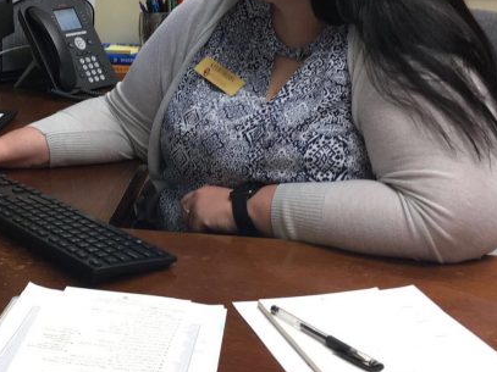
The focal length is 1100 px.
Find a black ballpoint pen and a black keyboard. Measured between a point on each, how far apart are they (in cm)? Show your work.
Black ballpoint pen: at (330, 342), depth ≈ 111.8 cm
Black keyboard: at (51, 226), depth ≈ 135.7 cm
Offset in the image plane ≈ 30.5 cm
Depth offset = 135.7 - 111.8 = 23.9 cm
Distance = sqrt(offset in the image plane^2 + depth offset^2) = sqrt(30.5^2 + 23.9^2) = 38.7 cm
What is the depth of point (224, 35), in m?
1.78
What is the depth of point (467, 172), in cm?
140.2
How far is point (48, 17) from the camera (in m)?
2.21
